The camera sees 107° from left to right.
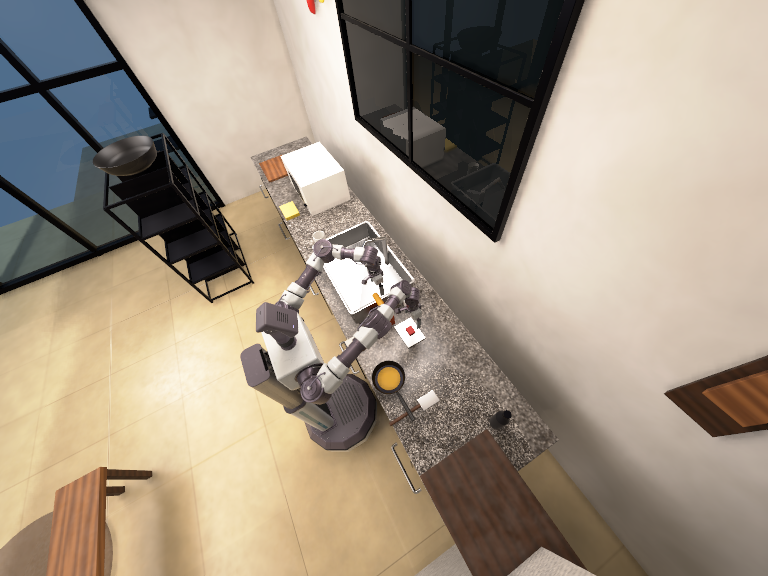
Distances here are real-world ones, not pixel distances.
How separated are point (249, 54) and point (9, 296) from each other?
13.139 ft

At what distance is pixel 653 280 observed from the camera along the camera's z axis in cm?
88.1

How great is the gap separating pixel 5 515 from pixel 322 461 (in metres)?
2.399

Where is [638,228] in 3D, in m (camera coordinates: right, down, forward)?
(0.765, -0.179, 0.851)

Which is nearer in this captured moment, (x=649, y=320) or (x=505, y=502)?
(x=649, y=320)

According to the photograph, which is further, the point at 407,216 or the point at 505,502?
the point at 407,216

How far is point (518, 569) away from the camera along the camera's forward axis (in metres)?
0.998

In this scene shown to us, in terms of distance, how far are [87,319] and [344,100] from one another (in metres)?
3.538

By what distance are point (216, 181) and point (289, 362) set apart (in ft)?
11.785

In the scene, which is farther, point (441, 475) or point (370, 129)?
point (370, 129)

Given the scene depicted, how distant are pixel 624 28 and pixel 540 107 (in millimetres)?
247

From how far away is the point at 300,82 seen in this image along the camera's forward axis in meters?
3.293

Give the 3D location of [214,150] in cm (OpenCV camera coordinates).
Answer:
(-207.2, -168.1, 346.2)

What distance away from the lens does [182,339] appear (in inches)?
111.25

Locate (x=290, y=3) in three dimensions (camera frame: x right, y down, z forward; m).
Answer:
(-0.811, -2.469, 2.458)

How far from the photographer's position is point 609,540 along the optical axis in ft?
5.718

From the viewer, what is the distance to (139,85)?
2.749 metres

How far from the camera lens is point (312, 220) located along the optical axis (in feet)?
7.619

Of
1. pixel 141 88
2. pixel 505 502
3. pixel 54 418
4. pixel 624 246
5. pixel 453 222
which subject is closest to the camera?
pixel 624 246

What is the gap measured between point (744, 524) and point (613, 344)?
0.704 metres

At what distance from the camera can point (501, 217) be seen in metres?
1.303

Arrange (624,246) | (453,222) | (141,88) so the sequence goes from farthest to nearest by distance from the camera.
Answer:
(141,88) > (453,222) > (624,246)

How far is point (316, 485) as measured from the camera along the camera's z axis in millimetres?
2040
